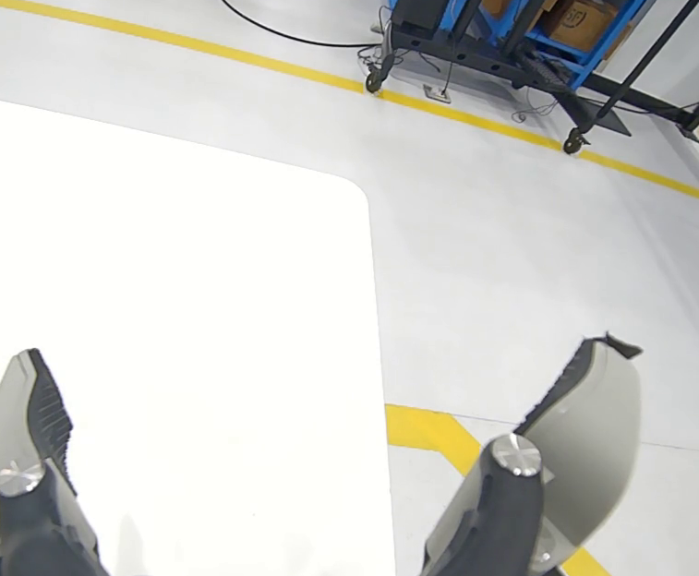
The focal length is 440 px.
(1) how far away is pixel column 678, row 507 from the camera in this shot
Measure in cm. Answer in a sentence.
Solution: Along the camera's viewing axis, pixel column 678, row 507 is 118.7 centimeters out.
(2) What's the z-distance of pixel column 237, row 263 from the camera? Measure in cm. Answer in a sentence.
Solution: Pixel column 237, row 263 appears at a camera distance of 34.6 centimeters.
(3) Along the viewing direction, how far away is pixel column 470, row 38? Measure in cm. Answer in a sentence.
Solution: The range from the camera to pixel column 470, row 38 is 206.4 centimeters.
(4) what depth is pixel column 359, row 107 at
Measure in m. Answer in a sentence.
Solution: Pixel column 359, row 107 appears at a camera distance of 1.843 meters.
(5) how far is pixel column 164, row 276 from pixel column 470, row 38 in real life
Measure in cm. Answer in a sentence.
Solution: The segment joining pixel column 470, row 38 and pixel column 164, row 276 has a length of 215.1 centimeters.
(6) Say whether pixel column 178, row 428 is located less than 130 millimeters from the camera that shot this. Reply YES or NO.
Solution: NO
